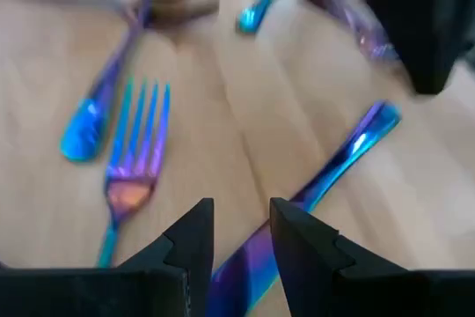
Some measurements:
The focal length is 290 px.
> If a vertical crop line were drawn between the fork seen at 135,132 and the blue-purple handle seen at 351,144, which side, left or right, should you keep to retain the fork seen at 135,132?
Left.
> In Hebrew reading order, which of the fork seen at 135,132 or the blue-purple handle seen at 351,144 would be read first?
The blue-purple handle.
